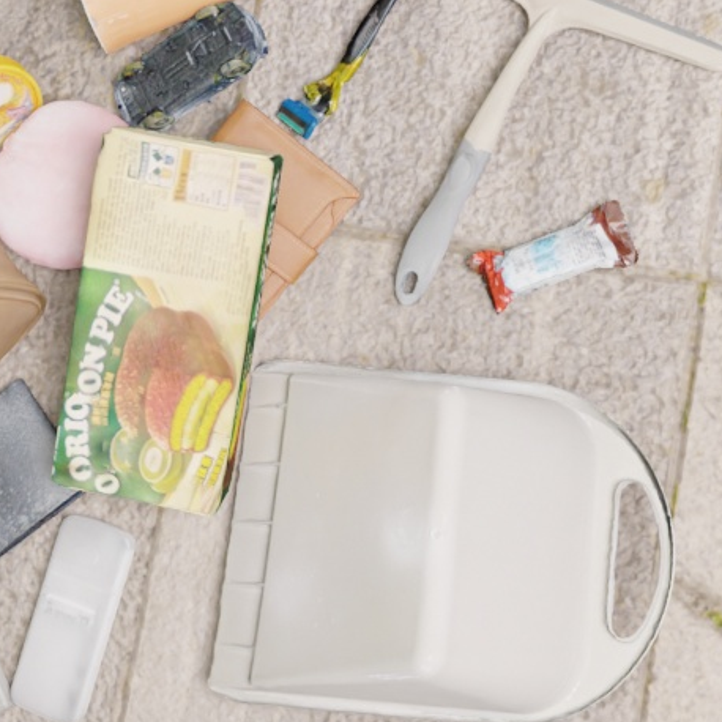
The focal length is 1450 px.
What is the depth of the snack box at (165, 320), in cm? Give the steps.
Edges: (190, 138), (133, 500)
Real span ≈ 24.0 cm
Apparent span = √((190 - 133)² + (500 - 138)²) = 366 px
Distance = focal length × real span / apparent span = 1450 × 24.0 / 366 = 95.1 cm
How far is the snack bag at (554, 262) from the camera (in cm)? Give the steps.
Edges: (485, 284), (629, 228)
Real span ≈ 10.0 cm
Apparent span = √((629 - 485)² + (284 - 228)²) = 155 px
Distance = focal length × real span / apparent span = 1450 × 10.0 / 155 = 93.5 cm
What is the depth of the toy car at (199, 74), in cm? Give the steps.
Edges: (119, 114), (258, 21)
Real span ≈ 12.0 cm
Apparent span = √((258 - 119)² + (114 - 21)²) = 167 px
Distance = focal length × real span / apparent span = 1450 × 12.0 / 167 = 104.2 cm
